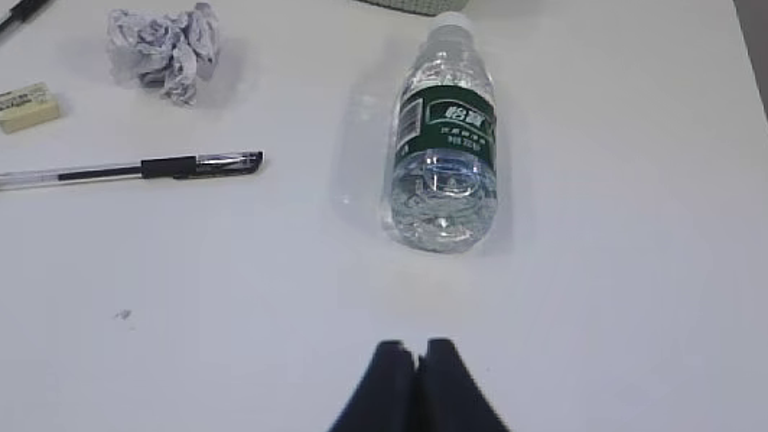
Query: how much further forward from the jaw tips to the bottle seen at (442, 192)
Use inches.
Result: about 9.6 in
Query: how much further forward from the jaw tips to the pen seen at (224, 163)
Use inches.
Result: about 11.7 in
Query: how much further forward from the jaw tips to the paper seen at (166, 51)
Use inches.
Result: about 13.2 in
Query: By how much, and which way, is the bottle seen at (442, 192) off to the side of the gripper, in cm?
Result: right: 2.0 cm
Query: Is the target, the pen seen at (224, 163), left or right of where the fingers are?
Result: left
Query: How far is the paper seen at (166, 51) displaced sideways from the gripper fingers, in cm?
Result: left: 14.2 cm
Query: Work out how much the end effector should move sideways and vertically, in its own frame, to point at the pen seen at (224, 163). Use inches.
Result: left: 4.2 in and down: 2.9 in
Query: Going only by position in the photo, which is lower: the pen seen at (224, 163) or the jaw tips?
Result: the jaw tips
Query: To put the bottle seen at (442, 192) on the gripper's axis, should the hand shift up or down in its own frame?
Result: down
